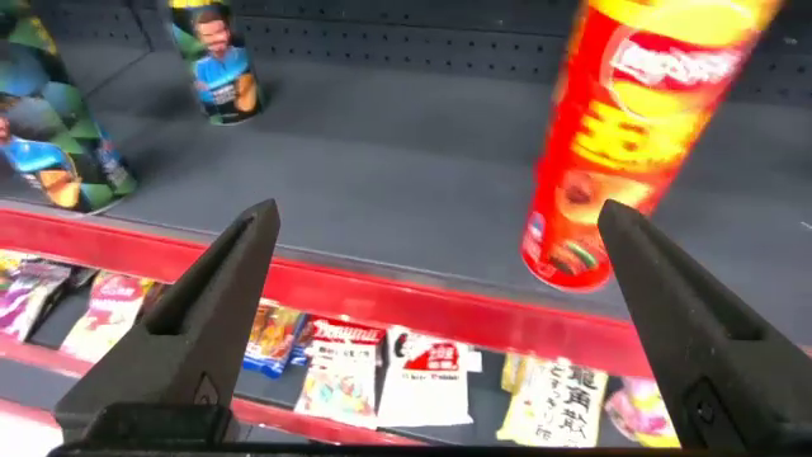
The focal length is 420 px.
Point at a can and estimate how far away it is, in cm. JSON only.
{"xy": [209, 43], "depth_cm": 36.2}
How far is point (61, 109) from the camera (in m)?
0.29
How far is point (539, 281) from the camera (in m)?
0.29
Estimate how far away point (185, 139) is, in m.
0.42
